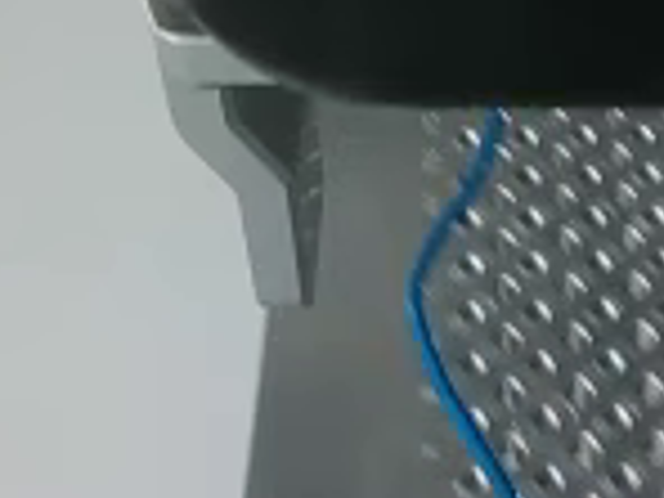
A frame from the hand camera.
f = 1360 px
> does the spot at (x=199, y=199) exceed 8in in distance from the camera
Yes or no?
yes
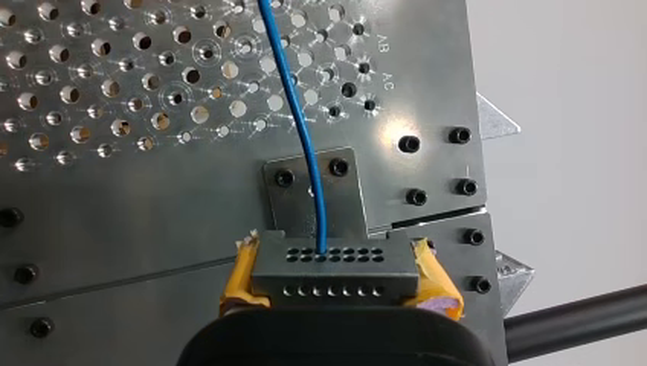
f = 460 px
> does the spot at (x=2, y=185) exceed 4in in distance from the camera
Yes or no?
yes
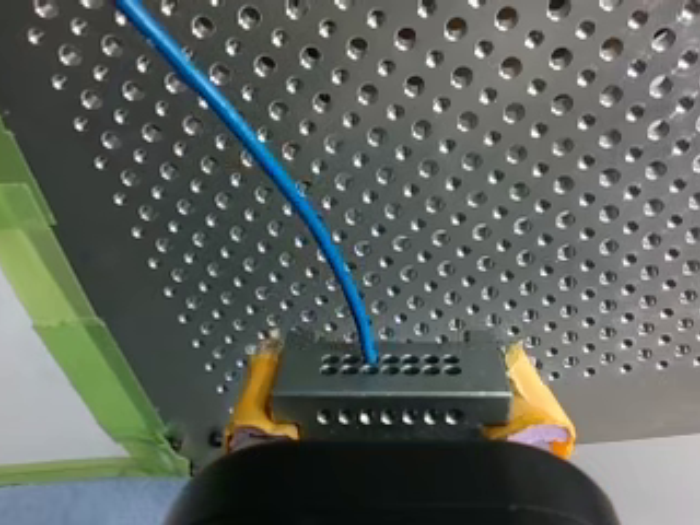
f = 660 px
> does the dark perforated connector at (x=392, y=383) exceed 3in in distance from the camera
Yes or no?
yes
